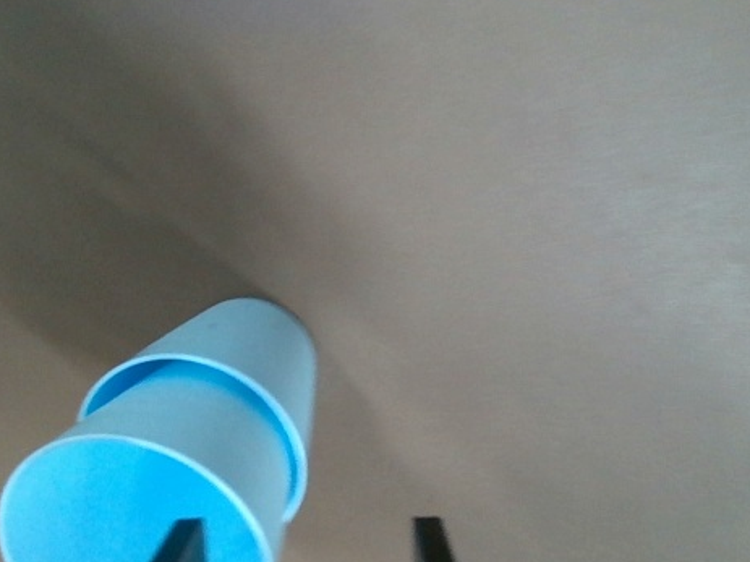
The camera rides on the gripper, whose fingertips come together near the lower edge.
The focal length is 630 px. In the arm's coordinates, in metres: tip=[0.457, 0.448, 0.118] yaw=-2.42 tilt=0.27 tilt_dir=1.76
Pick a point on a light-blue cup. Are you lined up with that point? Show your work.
Light-blue cup: at (193, 430)
Going straight down, the gripper lands at: (361, 357)
Gap right in the picture ~ -0.035 m
Gap up in the picture ~ 0.022 m, after correcting for the viewing angle (in raw pixels, the point is below the landing spot)
Picture right, in the arm's axes = (cos(yaw), sin(yaw)) = (cos(-2.42), sin(-2.42)) = (-0.751, -0.661)
Picture up, in the arm's axes = (-sin(yaw), cos(yaw)) = (0.661, -0.751)
Move = gap right * picture right + gap up * picture up = -0.035 * (-0.751, -0.661) + 0.022 * (0.661, -0.751) = (0.041, 0.007) m
New position = tip + move = (0.457, 0.448) + (0.041, 0.007) = (0.498, 0.455) m
Distance to move = sqrt(0.041**2 + 0.007**2) = 0.042 m
Lined up (within 0.02 m)? 0.042 >= 0.02, so no
